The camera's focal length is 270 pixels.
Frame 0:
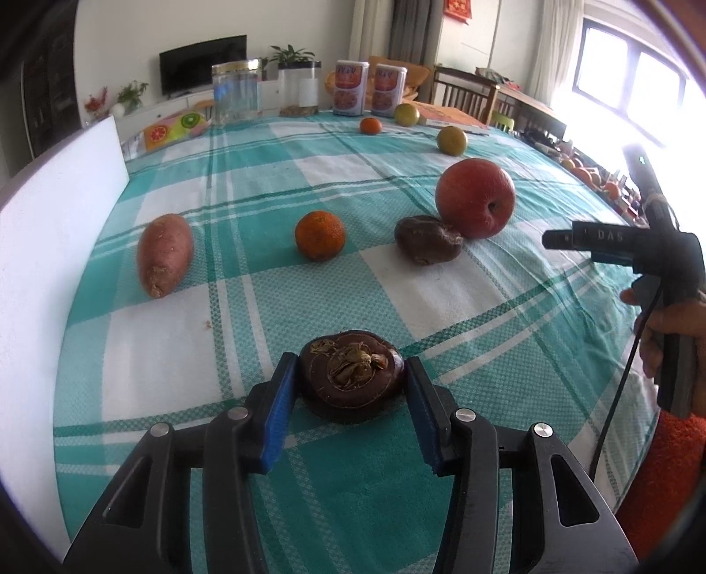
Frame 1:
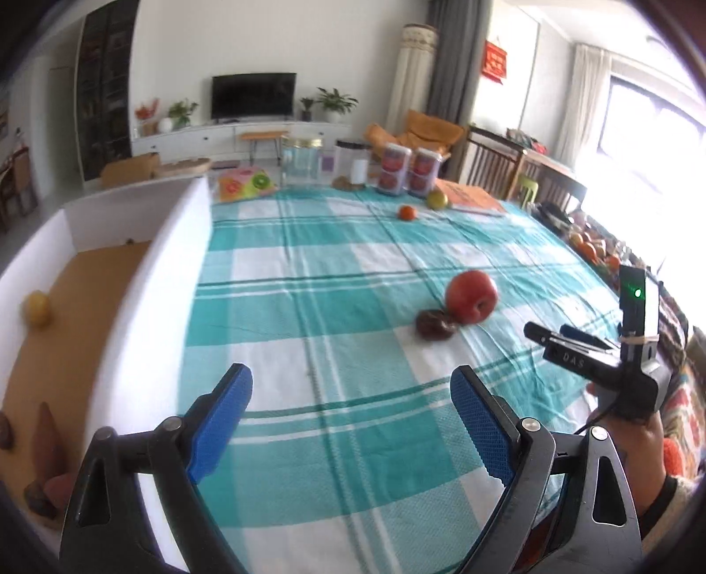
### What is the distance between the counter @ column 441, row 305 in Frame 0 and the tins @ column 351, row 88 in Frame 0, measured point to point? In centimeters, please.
47.5

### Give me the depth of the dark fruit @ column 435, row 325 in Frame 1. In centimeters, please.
27.8

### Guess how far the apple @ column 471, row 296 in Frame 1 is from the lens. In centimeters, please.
29.1

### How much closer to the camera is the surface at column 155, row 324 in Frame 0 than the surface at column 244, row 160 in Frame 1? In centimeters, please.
223.4

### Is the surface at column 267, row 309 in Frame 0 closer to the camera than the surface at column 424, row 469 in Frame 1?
Yes.

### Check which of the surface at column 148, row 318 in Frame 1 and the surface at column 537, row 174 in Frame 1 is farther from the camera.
surface at column 537, row 174 in Frame 1

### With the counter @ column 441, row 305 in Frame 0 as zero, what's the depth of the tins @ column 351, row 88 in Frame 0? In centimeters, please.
25.7

